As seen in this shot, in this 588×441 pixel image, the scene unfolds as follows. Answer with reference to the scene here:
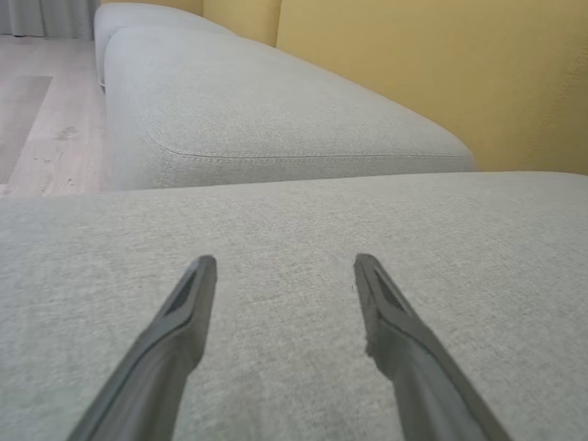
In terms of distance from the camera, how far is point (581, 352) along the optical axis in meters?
0.144

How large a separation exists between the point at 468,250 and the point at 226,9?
2.086m

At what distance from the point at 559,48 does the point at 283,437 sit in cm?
69.4

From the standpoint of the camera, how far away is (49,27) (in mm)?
2699

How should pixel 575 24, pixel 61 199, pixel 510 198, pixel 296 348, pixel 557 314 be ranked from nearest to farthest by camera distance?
pixel 296 348, pixel 557 314, pixel 61 199, pixel 510 198, pixel 575 24

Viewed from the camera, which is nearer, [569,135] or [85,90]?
[569,135]

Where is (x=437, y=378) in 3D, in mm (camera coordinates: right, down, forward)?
(27, 30, 65)

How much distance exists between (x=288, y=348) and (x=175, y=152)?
1.081 ft

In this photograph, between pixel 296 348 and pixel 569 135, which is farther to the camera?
pixel 569 135

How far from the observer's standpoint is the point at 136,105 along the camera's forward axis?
51.3 centimetres

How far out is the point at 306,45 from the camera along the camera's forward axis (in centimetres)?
121.4

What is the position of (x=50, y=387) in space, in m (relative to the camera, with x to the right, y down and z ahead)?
(-0.071, 0.049, 0.097)

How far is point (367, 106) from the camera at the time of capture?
0.609 meters

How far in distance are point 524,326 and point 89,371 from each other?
17.0 centimetres

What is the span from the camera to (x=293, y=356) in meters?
0.120

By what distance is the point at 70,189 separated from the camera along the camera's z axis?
0.890 metres

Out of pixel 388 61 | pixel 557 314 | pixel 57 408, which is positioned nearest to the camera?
pixel 57 408

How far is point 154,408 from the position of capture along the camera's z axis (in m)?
0.063

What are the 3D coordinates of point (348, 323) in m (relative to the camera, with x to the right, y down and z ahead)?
(0.021, 0.041, 0.138)

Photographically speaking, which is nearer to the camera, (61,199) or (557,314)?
(557,314)

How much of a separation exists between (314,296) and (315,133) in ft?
1.184

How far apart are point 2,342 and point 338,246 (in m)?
0.145

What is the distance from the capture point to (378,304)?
0.084 m
